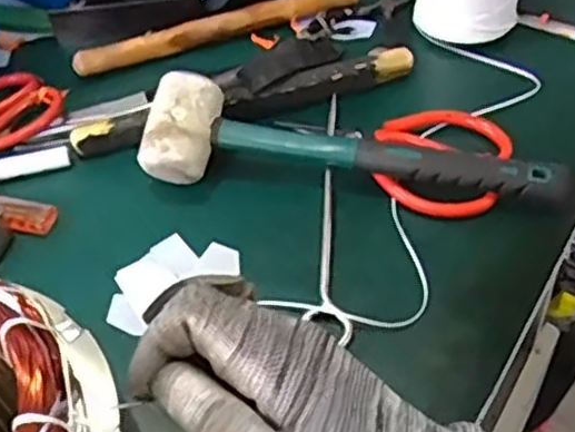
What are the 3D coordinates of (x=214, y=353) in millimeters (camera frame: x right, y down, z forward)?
(-25, 48, 264)

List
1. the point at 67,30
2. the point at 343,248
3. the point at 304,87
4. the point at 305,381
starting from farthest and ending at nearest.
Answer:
the point at 67,30
the point at 304,87
the point at 343,248
the point at 305,381

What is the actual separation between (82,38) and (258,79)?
0.610ft

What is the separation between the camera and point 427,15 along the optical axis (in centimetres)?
62.0

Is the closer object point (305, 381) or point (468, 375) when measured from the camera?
point (305, 381)

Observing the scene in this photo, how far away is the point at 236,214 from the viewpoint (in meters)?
0.53

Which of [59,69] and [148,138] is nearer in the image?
[148,138]

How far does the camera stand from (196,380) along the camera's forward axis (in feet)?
0.88

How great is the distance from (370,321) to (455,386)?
0.07 m

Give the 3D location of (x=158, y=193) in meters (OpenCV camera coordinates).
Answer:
(-0.091, -0.016, 0.543)

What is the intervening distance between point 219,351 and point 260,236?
0.25 metres

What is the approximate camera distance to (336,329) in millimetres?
456

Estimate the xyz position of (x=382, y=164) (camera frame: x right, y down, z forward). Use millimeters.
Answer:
(63, -35, 510)

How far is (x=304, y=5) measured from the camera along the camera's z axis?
64.0 centimetres

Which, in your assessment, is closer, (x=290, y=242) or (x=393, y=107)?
(x=290, y=242)

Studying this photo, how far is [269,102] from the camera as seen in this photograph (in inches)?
22.92

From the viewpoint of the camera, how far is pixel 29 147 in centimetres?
57.6

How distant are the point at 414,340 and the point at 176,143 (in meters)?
0.20

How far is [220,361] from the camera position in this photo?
264mm

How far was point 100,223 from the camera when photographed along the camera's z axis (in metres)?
0.53

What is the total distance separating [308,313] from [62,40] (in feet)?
1.20

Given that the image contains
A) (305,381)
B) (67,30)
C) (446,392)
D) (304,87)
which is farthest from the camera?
(67,30)

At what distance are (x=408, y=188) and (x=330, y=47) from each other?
0.17 m
